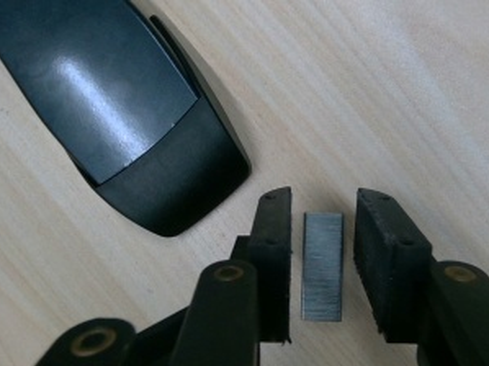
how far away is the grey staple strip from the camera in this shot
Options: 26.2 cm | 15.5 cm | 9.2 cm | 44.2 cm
9.2 cm

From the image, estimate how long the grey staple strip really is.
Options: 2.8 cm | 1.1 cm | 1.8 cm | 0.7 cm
2.8 cm

